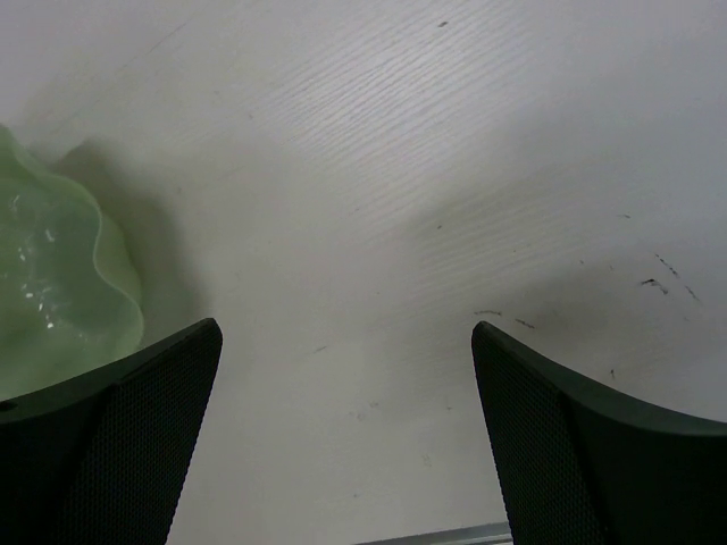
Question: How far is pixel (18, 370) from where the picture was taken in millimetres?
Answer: From the lens, pixel (18, 370) is about 365 mm away.

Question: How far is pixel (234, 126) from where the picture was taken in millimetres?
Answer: From the lens, pixel (234, 126) is about 281 mm away.

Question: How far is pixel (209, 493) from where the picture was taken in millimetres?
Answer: From the lens, pixel (209, 493) is about 378 mm away.

